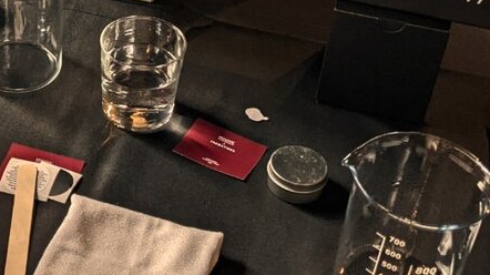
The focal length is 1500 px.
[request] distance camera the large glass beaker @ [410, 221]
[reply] 99.3 cm.
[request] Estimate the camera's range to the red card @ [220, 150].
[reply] 118.9 cm.
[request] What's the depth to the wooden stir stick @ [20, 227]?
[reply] 112.1 cm.
